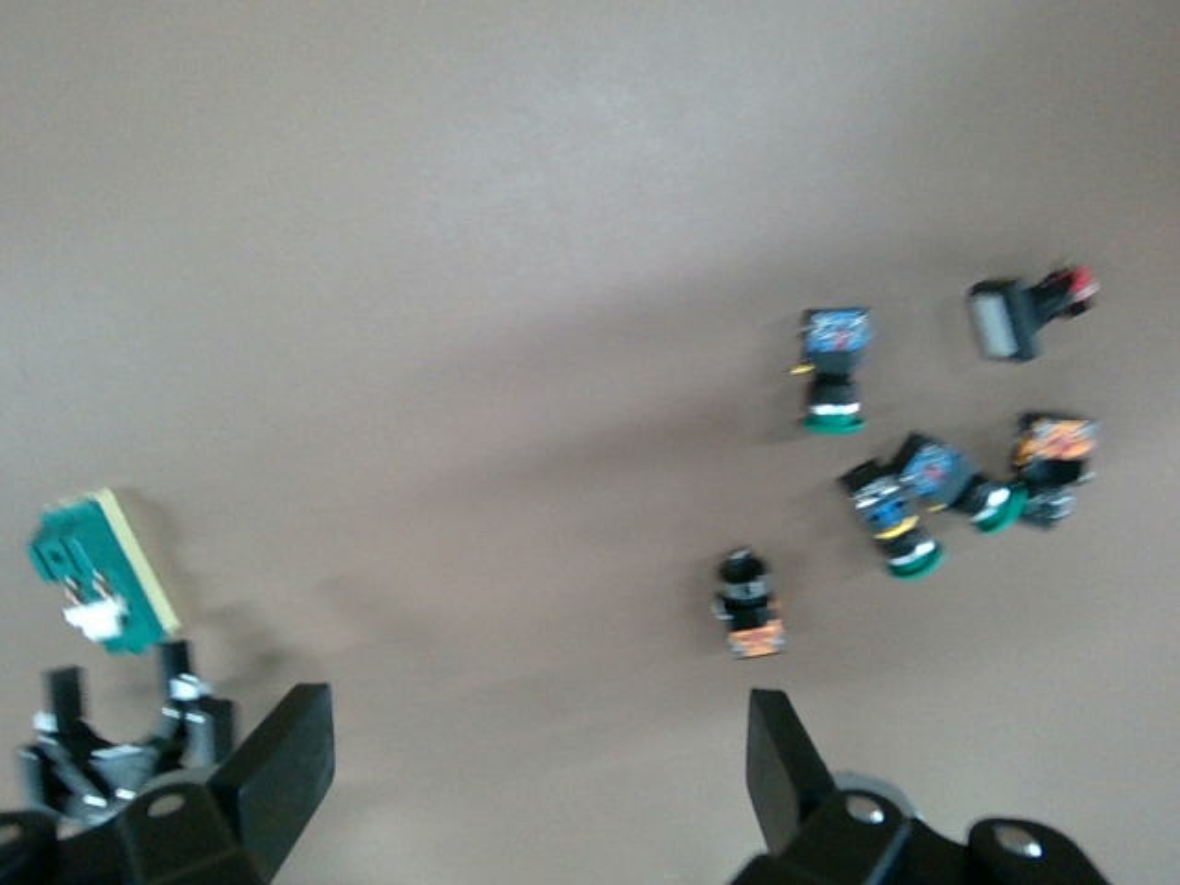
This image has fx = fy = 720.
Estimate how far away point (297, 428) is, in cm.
50.6
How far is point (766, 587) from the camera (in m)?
0.494
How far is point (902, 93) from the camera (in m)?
0.420
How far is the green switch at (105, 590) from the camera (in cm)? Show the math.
Physical span ≈ 12.5 cm
Endpoints: (61, 504), (138, 653)
Apparent span = √((138 - 61)² + (653 - 504)²) = 168 px
Depth = focal length × physical span / apparent span = 720 × 12.5 / 168 = 53.6 cm
